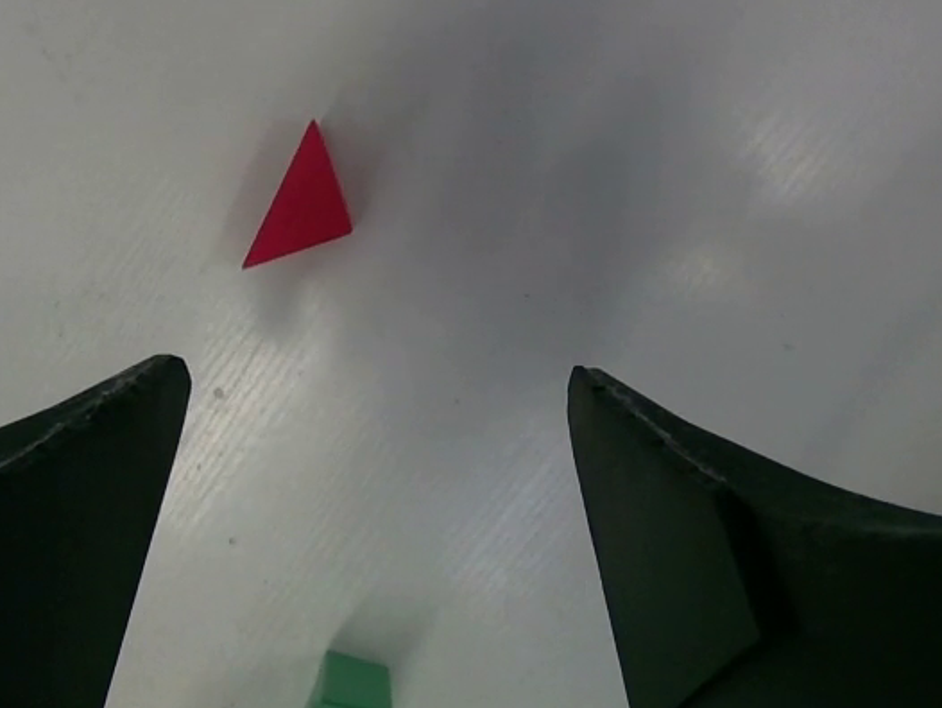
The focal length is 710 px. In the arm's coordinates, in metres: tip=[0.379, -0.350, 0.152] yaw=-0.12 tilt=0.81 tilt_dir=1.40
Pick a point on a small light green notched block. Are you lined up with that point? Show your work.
Small light green notched block: pixel (351, 692)
Going straight down, the gripper lands at: (372, 316)
Error right in the image ~ -0.009 m
Error up in the image ~ -0.151 m
Image right, in the arm's axes = (cos(yaw), sin(yaw)) = (cos(-0.12), sin(-0.12)) = (0.993, -0.120)
Image up, in the arm's axes = (-sin(yaw), cos(yaw)) = (0.120, 0.993)
Move = error right * image right + error up * image up = -0.009 * (0.993, -0.120) + (-0.151) * (0.120, 0.993) = (-0.027, -0.149) m
Target = tip + move = (0.379, -0.350) + (-0.027, -0.149) = (0.352, -0.499) m
Length of the move = sqrt((-0.027)**2 + (-0.149)**2) = 0.151 m
Lined up (within 0.02 m)? 0.151 >= 0.02, so no
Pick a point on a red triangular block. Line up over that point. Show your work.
Red triangular block: pixel (307, 214)
Going straight down, the gripper lands at: (372, 316)
Error right in the image ~ -0.024 m
Error up in the image ~ 0.039 m
Image right, in the arm's axes = (cos(yaw), sin(yaw)) = (cos(-0.12), sin(-0.12)) = (0.993, -0.120)
Image up, in the arm's axes = (-sin(yaw), cos(yaw)) = (0.120, 0.993)
Move = error right * image right + error up * image up = -0.024 * (0.993, -0.120) + 0.039 * (0.120, 0.993) = (-0.019, 0.042) m
Target = tip + move = (0.379, -0.350) + (-0.019, 0.042) = (0.360, -0.308) m
Length of the move = sqrt((-0.019)**2 + 0.042**2) = 0.046 m
Lined up before the move (within 0.02 m)? 0.046 >= 0.02, so no
